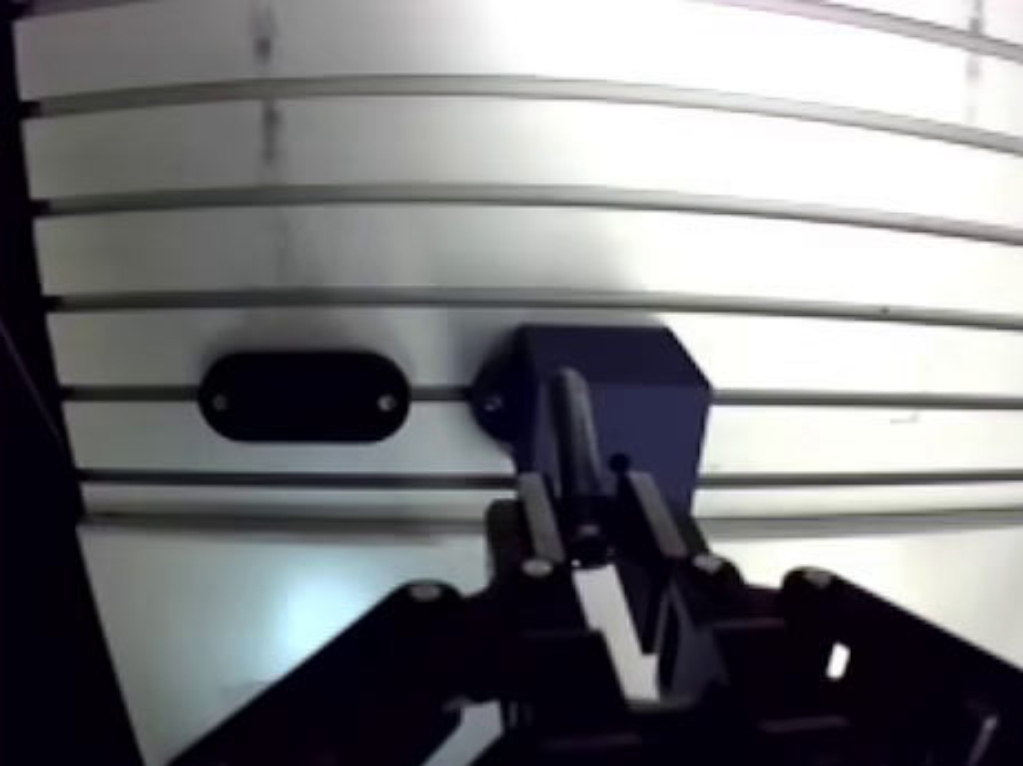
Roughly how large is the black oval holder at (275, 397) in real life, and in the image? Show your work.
True size ≈ 10.5 cm
Edges: (198, 397), (410, 397)
Apparent size = 410 - 198 = 212 px
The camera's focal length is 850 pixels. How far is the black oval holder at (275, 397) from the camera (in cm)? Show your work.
Distance from the camera = focal length * true size / apparent size = 850 * 10.5 / 212 = 42.1 cm
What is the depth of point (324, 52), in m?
0.345
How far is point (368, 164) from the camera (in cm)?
36.8
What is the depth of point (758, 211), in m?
0.379
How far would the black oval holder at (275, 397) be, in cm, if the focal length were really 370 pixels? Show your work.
Distance from the camera = focal length * true size / apparent size = 370 * 10.5 / 212 = 18.3 cm
